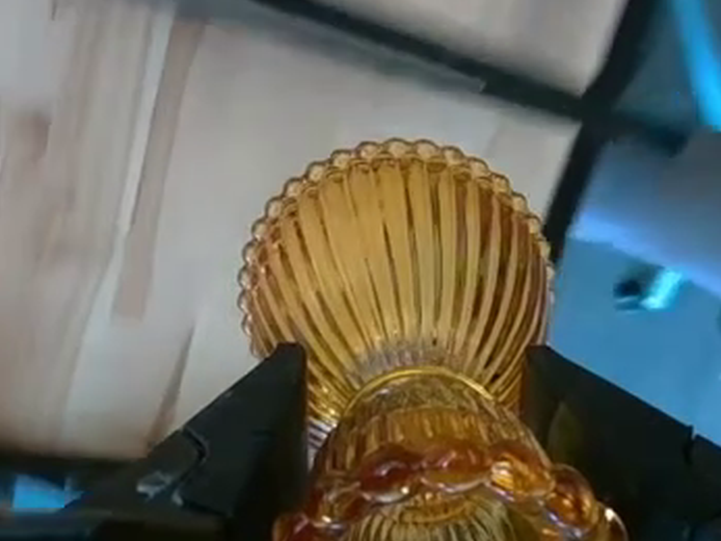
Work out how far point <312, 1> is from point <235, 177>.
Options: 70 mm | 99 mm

99 mm

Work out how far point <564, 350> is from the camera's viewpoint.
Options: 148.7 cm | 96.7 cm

148.7 cm

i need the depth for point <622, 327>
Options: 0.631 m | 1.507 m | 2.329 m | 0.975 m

1.507 m

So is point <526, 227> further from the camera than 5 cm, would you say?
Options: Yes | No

Yes

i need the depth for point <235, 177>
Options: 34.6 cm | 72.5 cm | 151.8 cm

34.6 cm

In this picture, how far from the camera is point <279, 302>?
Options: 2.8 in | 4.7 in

4.7 in

